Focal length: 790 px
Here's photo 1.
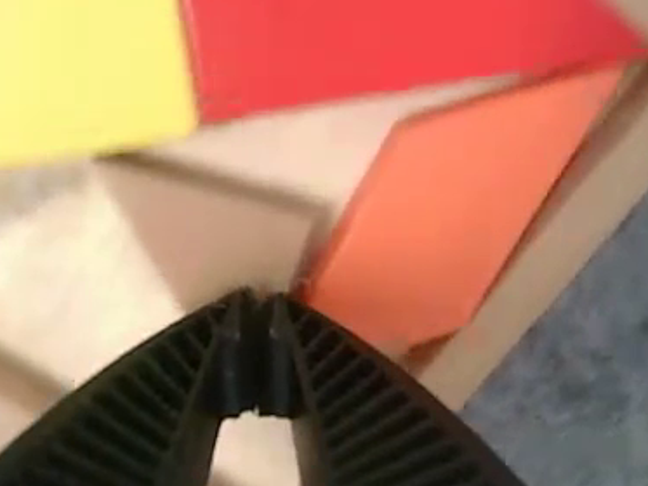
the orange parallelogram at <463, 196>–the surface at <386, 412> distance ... 4 cm
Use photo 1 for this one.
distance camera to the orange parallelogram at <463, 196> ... 13 cm
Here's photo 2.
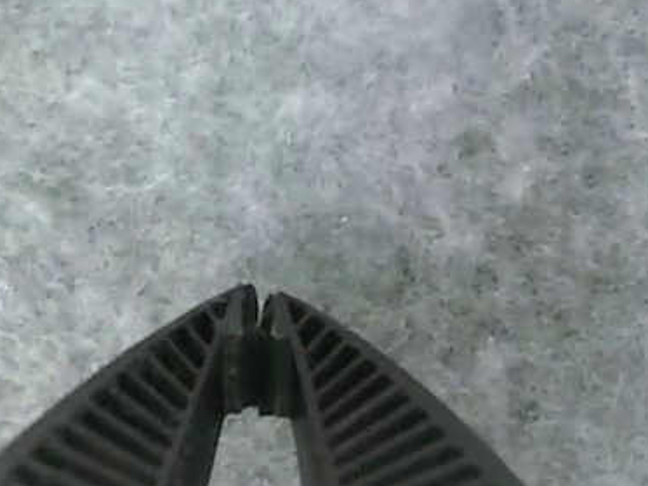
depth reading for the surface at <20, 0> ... 15 cm
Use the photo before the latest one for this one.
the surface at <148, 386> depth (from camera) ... 11 cm
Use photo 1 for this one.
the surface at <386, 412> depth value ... 10 cm
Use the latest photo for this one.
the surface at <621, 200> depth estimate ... 17 cm
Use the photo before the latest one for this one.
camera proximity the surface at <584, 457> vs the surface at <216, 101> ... The surface at <216, 101>
